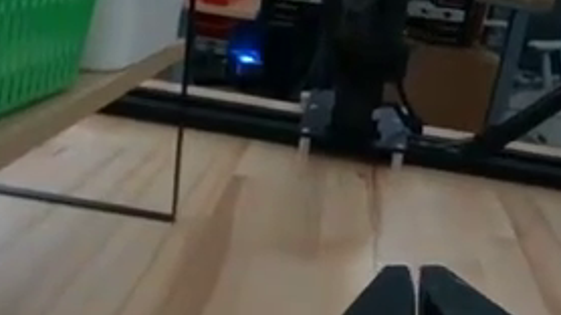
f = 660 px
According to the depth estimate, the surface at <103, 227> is 53 cm from the camera.
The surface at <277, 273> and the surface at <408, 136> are 36 cm apart.
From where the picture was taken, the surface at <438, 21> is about 57 cm away.
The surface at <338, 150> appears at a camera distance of 78 cm.
